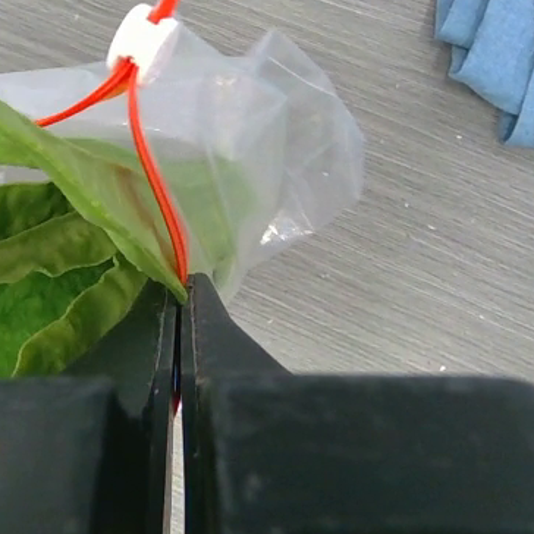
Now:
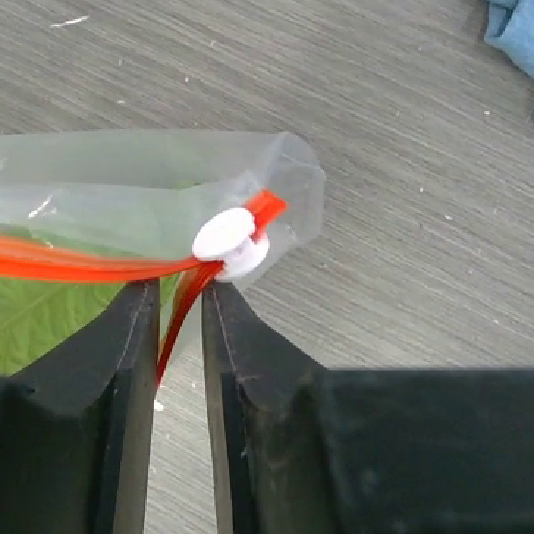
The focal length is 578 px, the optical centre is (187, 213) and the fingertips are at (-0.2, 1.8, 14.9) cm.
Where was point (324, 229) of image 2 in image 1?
[325, 243]
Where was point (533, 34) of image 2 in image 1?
[486, 68]
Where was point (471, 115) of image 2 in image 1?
[445, 139]
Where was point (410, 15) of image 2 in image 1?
[386, 58]
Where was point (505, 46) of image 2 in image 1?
[465, 79]
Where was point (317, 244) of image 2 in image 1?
[319, 256]
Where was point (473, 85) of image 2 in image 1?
[445, 114]
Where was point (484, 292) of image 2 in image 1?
[469, 292]
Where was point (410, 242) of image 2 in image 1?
[400, 251]
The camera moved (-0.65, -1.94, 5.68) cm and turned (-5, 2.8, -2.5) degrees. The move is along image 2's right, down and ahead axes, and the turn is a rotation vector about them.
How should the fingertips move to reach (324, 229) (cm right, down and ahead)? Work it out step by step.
Same point in image 1: (325, 243)
Lens distortion: small
With the camera's turn undone = (325, 243) rotated by (5, -2.8, 2.5) degrees = (295, 198)
Parallax in y = 198 - 229 = -31 px
Pixels from centre = 198 - 213 = -15 px
Depth = (focal length * move down - pixels from centre * move ahead) / parallax = (578 * (-1.94) - (-15) * 5.68) / (-31) = (-1121.32 - (-85.2)) / (-31) = -1036.12 / (-31) = 33.4 cm
Right of the camera = (x - centre x) * depth / focal length = (324 - 187) * 33.4 / 578 = 7.9 cm
Down from the camera = (y - centre y) * depth / focal length = (229 - 213) * 33.4 / 578 = 0.9 cm
From the fingertips = (right, down, depth) - fingertips = (7.9, 0.9, 33.4) - (-0.2, 1.8, 14.9) = (8.1, -0.9, 18.5) cm
If I closed now, would that point be between the fingertips? no
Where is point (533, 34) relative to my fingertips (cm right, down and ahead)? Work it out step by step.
Same point in image 1: (486, 68)
Lens distortion: small
With the camera's turn undone = (486, 68) rotated by (5, -2.8, 2.5) degrees = (465, 30)
Parallax in x = 465 - 533 = -68 px
Pixels from centre = 465 - 187 = 278 px
Depth = (focal length * move right - pixels from centre * move ahead) / parallax = (578 * (-0.65) - 278 * 5.68) / (-68) = (-375.7 - 1579.04) / (-68) = -1954.74 / (-68) = 28.7 cm
Right of the camera ≈ 17.4 cm
Down from the camera ≈ -9.0 cm
From the fingertips = (right, down, depth) - fingertips = (17.4, -9.0, 28.7) - (-0.2, 1.8, 14.9) = (17.6, -10.8, 13.8) cm
If I closed now, would that point be between the fingertips? no
